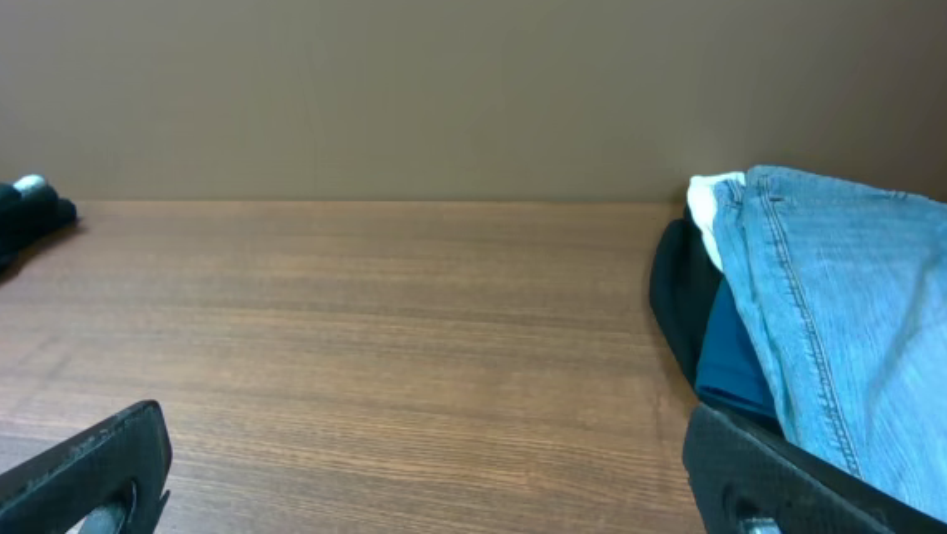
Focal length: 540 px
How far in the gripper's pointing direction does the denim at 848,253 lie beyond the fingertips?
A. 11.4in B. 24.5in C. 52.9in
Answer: A
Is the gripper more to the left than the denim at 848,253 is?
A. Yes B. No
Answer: A
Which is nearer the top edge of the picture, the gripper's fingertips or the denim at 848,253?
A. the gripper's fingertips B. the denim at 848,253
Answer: B
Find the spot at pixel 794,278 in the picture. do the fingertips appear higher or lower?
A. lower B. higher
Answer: A
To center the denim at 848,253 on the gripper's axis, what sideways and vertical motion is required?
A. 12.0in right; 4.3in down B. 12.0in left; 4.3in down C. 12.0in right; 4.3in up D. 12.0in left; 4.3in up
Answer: A
